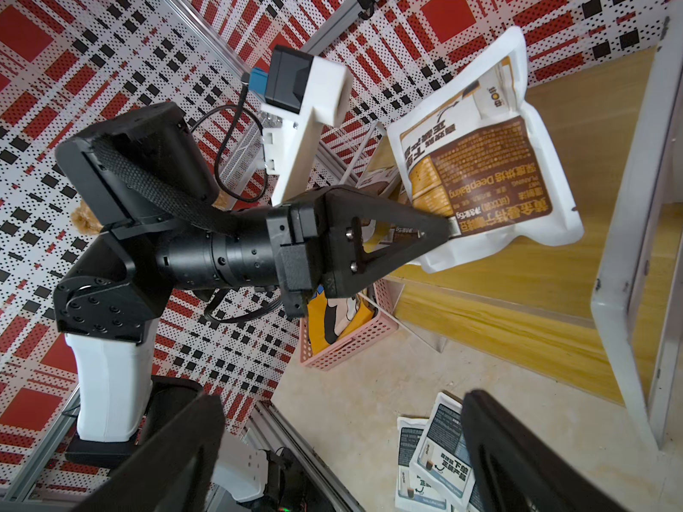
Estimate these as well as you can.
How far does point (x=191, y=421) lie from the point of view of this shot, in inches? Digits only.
3.4
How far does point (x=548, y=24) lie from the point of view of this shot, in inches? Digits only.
17.6
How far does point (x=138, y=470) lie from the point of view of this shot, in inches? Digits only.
2.6
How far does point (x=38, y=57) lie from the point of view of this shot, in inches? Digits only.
22.0
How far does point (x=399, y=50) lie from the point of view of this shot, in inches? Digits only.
22.5
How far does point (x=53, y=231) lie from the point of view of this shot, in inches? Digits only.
23.3
